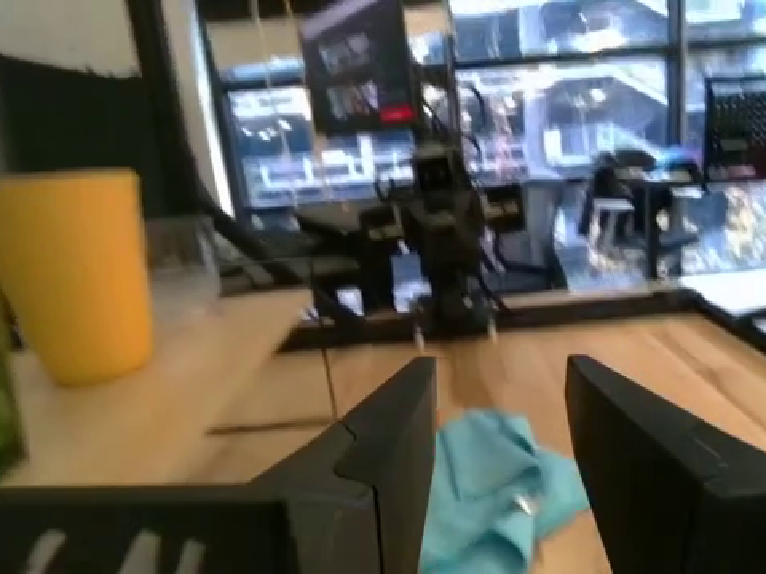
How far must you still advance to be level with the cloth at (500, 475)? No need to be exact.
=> Something like 24 cm.
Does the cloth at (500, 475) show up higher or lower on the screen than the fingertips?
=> The cloth at (500, 475) is lower in the picture.
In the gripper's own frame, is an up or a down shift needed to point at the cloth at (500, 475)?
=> The gripper should go down.
